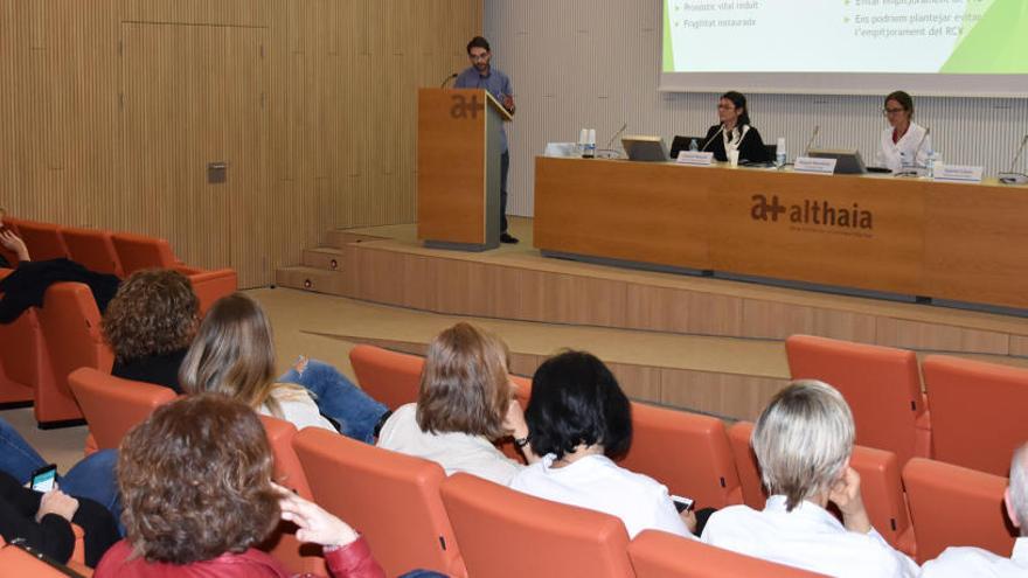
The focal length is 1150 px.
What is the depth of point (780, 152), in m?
7.41
